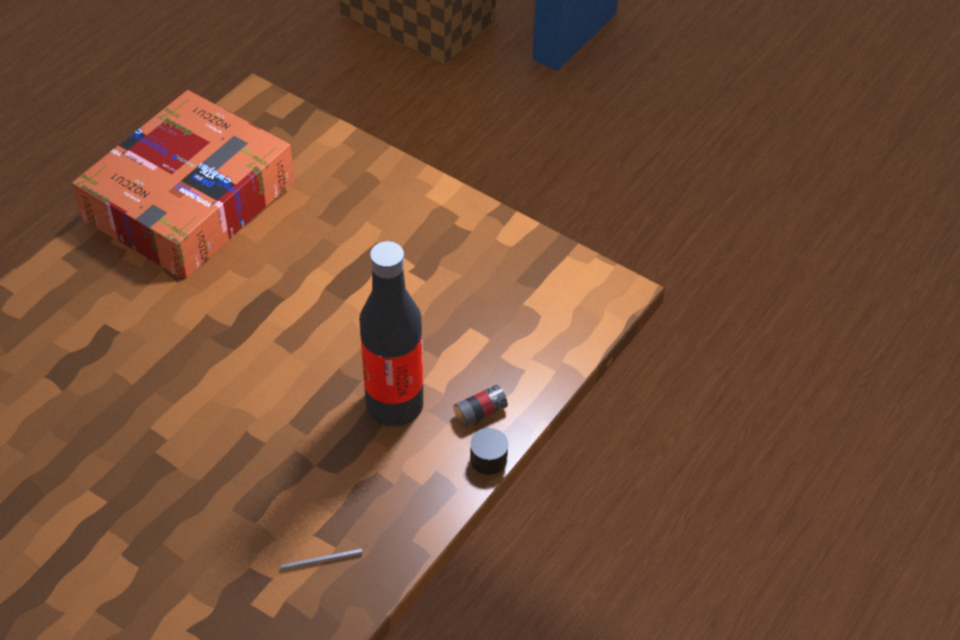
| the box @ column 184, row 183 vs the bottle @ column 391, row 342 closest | the bottle |
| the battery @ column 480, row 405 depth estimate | 4.9 ft |
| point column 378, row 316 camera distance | 4.5 ft |
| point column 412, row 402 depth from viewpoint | 4.9 ft |
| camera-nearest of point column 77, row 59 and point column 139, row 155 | point column 139, row 155 |
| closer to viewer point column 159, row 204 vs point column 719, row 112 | point column 159, row 204 |
